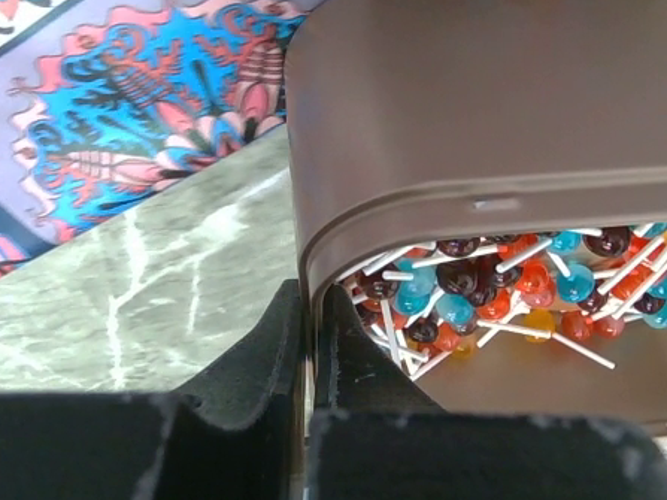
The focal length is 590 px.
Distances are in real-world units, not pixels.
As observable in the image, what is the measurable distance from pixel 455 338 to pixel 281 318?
0.422 feet

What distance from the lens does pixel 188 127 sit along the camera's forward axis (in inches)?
5.64

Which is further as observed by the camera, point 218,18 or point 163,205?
point 163,205

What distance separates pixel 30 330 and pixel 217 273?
0.08 meters

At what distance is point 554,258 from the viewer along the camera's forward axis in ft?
0.63

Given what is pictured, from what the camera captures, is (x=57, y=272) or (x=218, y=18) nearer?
(x=218, y=18)

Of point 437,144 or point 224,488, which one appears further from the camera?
point 437,144

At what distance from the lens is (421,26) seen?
0.360 ft

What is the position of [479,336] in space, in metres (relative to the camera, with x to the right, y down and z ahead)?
(0.061, 0.036, 0.243)

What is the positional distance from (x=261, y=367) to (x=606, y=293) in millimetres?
162

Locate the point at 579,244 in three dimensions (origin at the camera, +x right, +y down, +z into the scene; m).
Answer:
(0.083, -0.002, 0.194)

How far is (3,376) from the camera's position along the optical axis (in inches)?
10.37

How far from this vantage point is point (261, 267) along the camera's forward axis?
208 millimetres

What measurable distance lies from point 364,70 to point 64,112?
0.07 m

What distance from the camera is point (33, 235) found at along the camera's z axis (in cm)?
17.3

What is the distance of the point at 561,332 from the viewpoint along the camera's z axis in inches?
9.45

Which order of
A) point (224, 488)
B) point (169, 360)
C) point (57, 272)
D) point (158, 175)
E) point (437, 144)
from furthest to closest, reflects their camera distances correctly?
point (169, 360)
point (57, 272)
point (158, 175)
point (437, 144)
point (224, 488)

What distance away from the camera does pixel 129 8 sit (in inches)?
4.46

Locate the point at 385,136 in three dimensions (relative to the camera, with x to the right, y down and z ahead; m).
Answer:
(0.009, -0.020, 0.100)

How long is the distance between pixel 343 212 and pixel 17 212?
0.361 feet

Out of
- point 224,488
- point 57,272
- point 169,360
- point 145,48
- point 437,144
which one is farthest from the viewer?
point 169,360

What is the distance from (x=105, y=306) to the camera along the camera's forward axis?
0.22 metres
